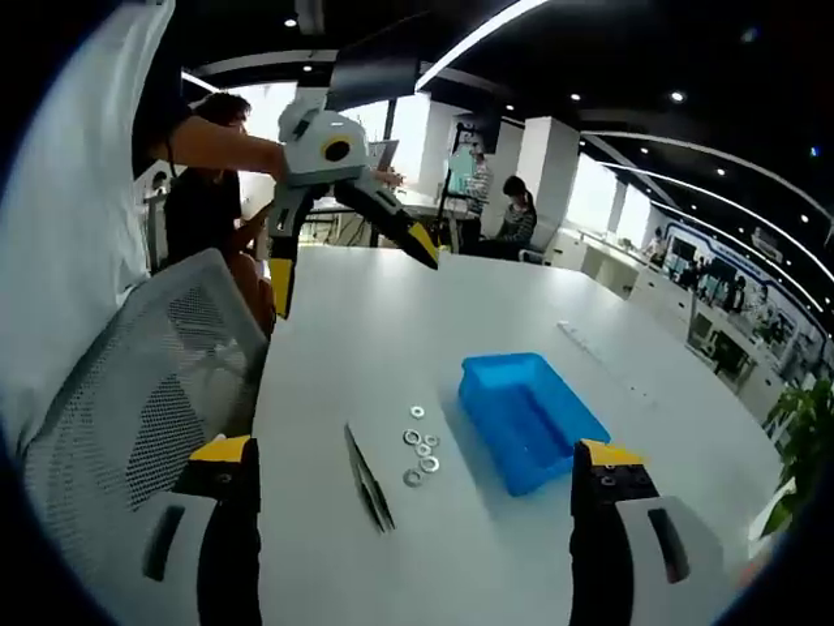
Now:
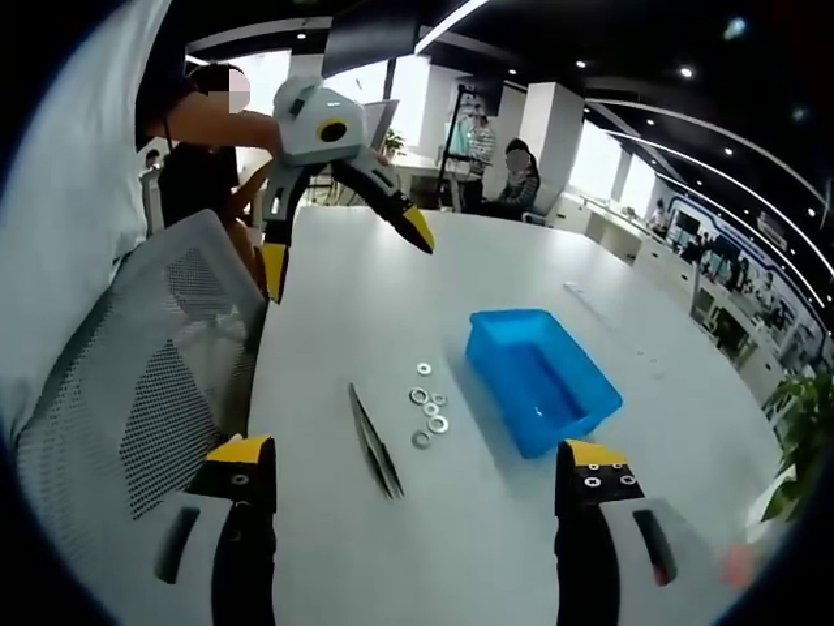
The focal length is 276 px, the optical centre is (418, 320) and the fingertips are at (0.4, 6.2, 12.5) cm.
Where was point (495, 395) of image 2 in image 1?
[486, 436]
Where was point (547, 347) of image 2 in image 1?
[538, 389]
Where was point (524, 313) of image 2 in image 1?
[516, 357]
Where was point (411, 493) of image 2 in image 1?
[402, 527]
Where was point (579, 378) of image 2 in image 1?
[568, 418]
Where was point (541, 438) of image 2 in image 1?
[530, 476]
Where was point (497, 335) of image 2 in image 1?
[489, 379]
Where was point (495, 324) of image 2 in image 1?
[488, 368]
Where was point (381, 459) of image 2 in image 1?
[374, 495]
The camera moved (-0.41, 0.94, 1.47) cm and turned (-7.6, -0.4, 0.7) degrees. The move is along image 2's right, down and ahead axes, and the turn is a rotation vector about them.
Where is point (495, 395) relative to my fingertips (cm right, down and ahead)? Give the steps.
Same point in image 1: (486, 436)
Lens distortion: small
Corrected for the turn = (486, 436) rotated by (7.6, 0.4, -0.7) degrees = (486, 394)
Disparity in x = 486 − 495 = -9 px, too small to triangulate
Depth ≈ 27.4 cm
Right of the camera ≈ 8.2 cm
Down from the camera ≈ 7.9 cm
From the fingertips = (right, down, depth) − fingertips = (8.2, 7.9, 27.4) − (0.4, 6.2, 12.5) = (7.8, 1.7, 14.9) cm
Between the fingers? no
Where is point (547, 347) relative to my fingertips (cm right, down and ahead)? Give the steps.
Same point in image 1: (538, 389)
Lens distortion: small
Corrected for the turn = (538, 389) rotated by (7.6, 0.4, -0.7) degrees = (538, 350)
Disparity in x = 538 − 547 = -9 px, too small to triangulate
Depth ≈ 33.5 cm
Right of the camera ≈ 17.2 cm
Down from the camera ≈ 3.6 cm
From the fingertips = (right, down, depth) − fingertips = (17.2, 3.6, 33.5) − (0.4, 6.2, 12.5) = (16.8, -2.6, 21.0) cm
Between the fingers? no
